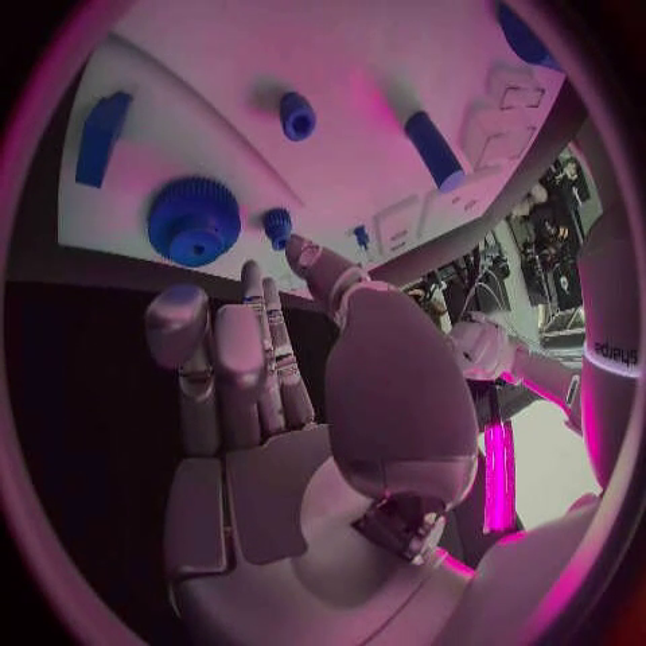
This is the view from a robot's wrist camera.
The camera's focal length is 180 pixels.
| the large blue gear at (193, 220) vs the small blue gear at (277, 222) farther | The small blue gear |
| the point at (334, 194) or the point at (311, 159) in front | The point at (311, 159) |
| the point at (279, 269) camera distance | 0.217 m |
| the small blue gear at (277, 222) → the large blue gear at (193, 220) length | 0.061 m |
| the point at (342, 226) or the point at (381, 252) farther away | The point at (381, 252) |
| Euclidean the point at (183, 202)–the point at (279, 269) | 0.145 m |
